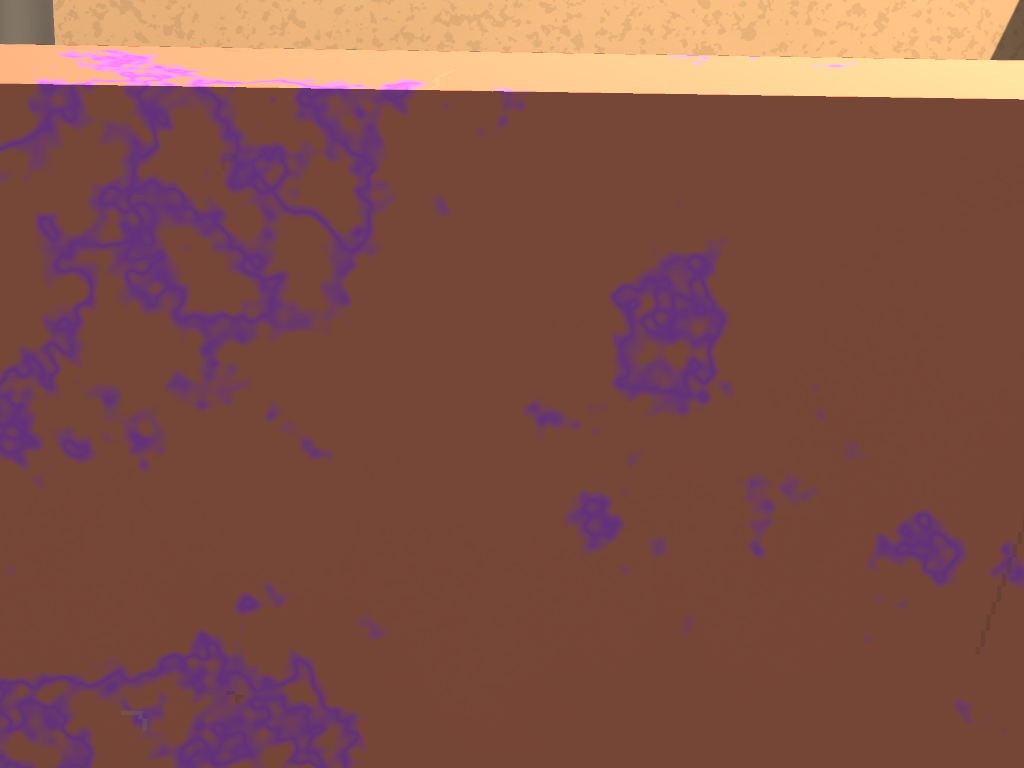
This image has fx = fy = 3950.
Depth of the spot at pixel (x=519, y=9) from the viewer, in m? 1.32 m
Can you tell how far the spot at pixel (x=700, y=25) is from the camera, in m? 1.32 m
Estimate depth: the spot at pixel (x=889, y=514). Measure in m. 0.43 m
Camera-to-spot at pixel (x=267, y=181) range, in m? 0.42 m
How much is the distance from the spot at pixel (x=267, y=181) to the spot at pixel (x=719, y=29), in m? 0.91 m
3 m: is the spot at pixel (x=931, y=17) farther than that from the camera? Nope
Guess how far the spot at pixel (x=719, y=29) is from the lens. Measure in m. 1.32 m
